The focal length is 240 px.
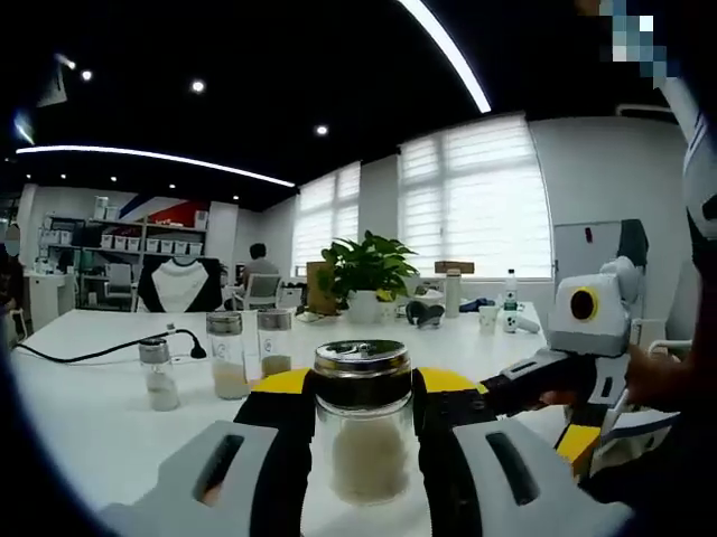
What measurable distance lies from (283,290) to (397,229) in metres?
1.717

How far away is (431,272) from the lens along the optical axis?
248.0 cm

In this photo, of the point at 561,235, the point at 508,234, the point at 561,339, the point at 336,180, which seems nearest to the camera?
the point at 561,339

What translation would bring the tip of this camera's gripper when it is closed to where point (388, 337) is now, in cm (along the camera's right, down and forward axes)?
(6.9, 16.4, 56.8)

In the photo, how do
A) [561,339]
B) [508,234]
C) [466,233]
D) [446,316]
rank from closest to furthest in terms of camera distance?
[561,339] → [446,316] → [508,234] → [466,233]

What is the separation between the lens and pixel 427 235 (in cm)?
254.1

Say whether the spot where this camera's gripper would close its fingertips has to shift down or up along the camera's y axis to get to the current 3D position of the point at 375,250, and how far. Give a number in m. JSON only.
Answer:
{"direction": "up", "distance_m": 0.117}

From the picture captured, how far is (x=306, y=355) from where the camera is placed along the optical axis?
19.48 inches

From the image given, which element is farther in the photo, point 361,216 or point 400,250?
point 361,216

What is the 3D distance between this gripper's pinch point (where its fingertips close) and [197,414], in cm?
25.8

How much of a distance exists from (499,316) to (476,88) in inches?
76.09

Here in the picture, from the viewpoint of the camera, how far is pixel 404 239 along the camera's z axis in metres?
2.721

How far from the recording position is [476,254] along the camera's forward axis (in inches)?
85.12

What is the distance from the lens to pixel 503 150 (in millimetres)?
1950

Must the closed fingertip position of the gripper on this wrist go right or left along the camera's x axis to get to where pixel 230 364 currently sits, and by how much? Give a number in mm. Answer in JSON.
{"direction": "left", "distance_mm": 182}

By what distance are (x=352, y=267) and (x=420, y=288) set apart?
0.954 m

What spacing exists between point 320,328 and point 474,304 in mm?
801

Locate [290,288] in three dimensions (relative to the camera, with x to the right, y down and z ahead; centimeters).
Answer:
(-104.8, 29.7, 314.9)

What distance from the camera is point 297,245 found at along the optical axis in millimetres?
4203

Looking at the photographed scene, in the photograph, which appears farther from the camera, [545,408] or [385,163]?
[385,163]

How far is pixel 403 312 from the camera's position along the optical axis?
110.4 cm

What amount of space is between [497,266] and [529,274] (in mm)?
330

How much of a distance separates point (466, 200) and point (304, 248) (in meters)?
2.837

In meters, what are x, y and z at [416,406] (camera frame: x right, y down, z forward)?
(0.023, 0.065, 0.093)

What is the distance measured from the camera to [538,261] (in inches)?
68.22

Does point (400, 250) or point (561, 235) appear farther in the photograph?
point (561, 235)

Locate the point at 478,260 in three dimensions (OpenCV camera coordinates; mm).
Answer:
(1113, -65, 2143)
